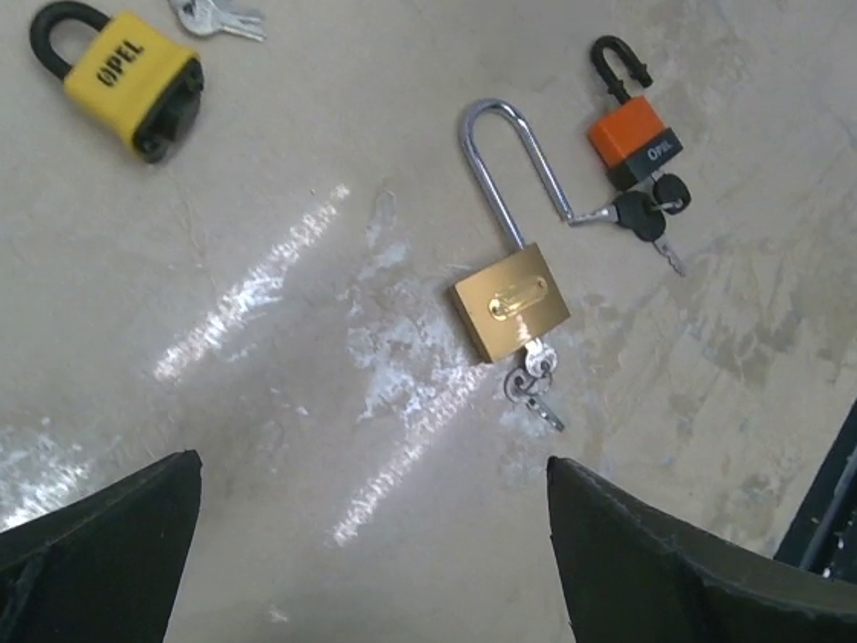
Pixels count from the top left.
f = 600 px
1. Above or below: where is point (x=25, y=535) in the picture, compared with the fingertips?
below
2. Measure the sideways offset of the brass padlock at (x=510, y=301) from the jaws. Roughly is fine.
right: 6 cm
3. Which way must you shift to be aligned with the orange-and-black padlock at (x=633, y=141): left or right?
right
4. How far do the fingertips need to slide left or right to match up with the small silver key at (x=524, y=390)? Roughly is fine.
right: 7 cm
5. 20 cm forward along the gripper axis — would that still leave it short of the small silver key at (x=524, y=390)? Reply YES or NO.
NO
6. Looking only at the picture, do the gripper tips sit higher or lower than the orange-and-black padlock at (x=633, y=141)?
lower
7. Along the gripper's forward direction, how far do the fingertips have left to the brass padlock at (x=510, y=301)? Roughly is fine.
about 15 cm
